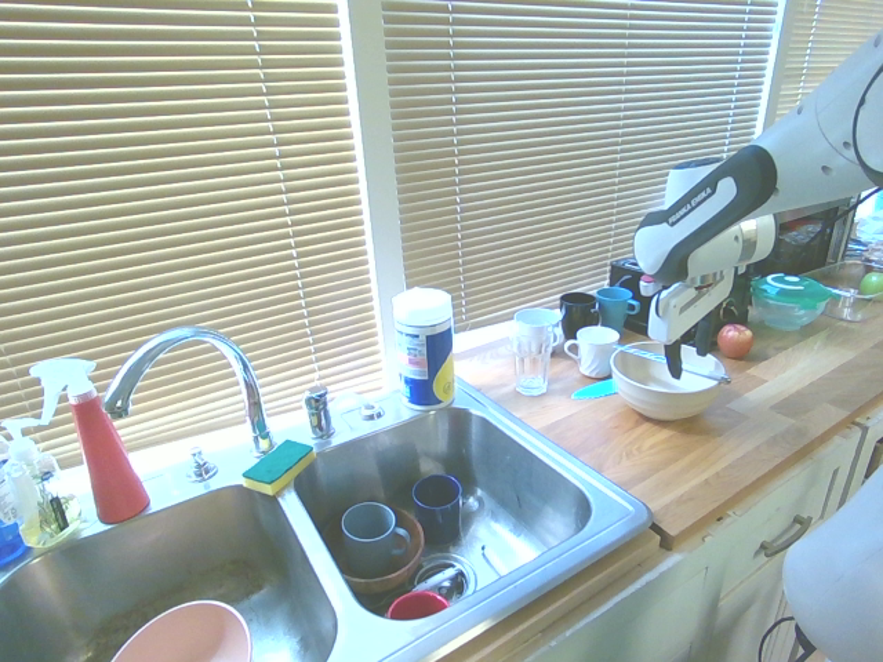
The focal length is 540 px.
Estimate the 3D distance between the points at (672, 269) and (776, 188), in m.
0.172
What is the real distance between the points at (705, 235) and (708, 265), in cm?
9.9
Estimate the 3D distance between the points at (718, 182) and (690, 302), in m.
0.306
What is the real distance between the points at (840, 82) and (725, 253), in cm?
25.9
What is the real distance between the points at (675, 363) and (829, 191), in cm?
42.0
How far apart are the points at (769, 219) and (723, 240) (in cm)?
6.3
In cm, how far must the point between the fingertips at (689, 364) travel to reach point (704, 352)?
4.0
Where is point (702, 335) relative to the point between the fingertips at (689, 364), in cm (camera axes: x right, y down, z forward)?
2.3, -5.0, -0.1
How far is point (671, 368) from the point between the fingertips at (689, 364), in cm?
5.5
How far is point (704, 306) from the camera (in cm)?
85.6
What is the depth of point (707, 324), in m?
0.904
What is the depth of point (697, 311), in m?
0.845
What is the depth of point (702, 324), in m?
0.910
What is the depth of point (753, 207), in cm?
53.7
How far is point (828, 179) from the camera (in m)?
0.484
